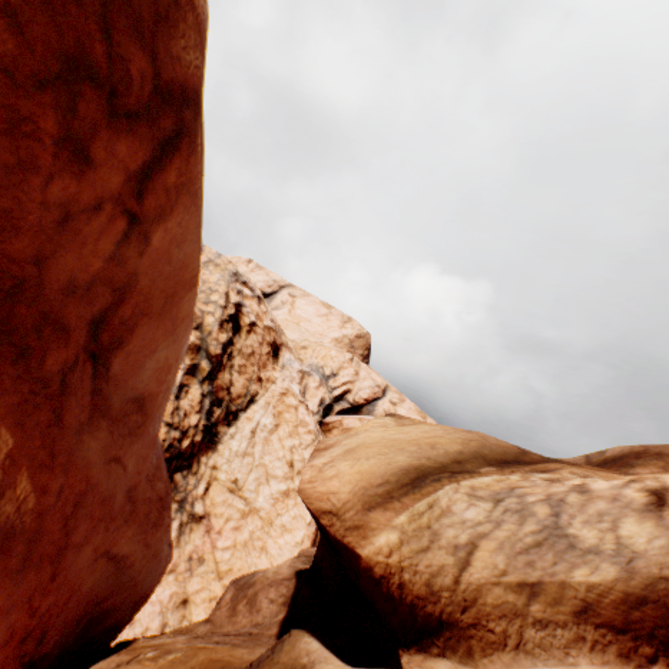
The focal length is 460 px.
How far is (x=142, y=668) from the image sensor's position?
14.8 ft

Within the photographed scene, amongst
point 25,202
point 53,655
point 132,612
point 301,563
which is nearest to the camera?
point 25,202

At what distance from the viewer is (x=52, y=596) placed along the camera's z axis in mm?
4580

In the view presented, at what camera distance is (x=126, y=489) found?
6213mm

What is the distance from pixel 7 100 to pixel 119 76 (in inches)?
40.9

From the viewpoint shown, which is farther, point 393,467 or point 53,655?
point 53,655

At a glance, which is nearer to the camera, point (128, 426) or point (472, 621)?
point (472, 621)

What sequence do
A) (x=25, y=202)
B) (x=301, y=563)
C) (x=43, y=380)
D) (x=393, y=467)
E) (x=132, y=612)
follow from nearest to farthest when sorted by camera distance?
(x=25, y=202) < (x=43, y=380) < (x=393, y=467) < (x=132, y=612) < (x=301, y=563)

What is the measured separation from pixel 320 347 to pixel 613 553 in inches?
1480

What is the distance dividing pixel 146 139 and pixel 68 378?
240 cm

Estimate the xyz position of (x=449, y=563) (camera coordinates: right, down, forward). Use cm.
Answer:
(95, 192, 367)

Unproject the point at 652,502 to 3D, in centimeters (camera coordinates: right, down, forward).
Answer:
(242, 129, 343)

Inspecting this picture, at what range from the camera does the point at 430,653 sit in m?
3.71

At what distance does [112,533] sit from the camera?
234 inches

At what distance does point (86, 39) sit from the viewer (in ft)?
11.8

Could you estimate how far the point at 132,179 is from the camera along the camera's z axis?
448 cm

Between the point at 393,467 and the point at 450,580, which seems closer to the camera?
the point at 450,580

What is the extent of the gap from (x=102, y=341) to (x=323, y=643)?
3941 millimetres

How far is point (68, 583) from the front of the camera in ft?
16.1

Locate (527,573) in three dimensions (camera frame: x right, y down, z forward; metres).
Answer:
(1.53, 1.91, 3.50)

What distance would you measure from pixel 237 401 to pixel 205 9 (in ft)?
85.8

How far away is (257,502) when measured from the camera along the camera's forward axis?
28.5m

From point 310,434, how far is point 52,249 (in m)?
30.4
